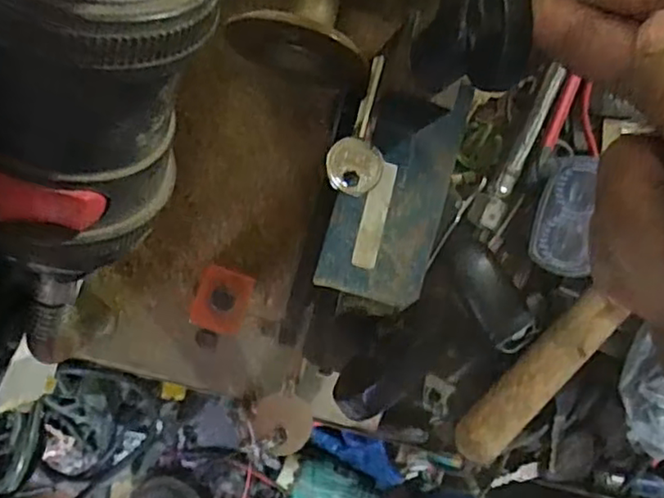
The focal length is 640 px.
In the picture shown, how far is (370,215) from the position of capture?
273 millimetres

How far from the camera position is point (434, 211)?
0.278m

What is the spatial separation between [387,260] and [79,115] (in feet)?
0.642

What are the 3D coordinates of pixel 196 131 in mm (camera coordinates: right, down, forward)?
(-63, -55, 297)

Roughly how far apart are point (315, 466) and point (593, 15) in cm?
72.3

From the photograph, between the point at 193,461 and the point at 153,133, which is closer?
the point at 153,133

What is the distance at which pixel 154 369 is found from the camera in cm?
30.7

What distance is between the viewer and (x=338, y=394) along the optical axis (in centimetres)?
32.0

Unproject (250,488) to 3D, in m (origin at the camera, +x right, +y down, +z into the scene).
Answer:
(-0.109, 0.317, 0.847)

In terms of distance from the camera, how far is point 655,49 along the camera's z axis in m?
0.150

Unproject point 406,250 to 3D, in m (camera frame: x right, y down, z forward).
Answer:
(0.032, 0.001, 0.276)

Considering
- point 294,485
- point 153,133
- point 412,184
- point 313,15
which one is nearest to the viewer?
point 153,133

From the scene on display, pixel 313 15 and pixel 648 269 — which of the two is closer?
pixel 648 269

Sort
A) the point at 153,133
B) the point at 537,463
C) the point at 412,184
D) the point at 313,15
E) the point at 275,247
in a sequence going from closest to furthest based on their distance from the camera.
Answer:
the point at 153,133 → the point at 313,15 → the point at 412,184 → the point at 275,247 → the point at 537,463

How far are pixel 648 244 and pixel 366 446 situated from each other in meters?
0.709

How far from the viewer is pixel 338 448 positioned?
0.836 meters

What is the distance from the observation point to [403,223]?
0.275m

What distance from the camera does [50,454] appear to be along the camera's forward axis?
0.810m

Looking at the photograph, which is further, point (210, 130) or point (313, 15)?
point (210, 130)

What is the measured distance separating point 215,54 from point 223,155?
45 mm

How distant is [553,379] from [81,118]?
0.290 meters

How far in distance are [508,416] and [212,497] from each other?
2.072ft

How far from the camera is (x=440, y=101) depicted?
237 millimetres
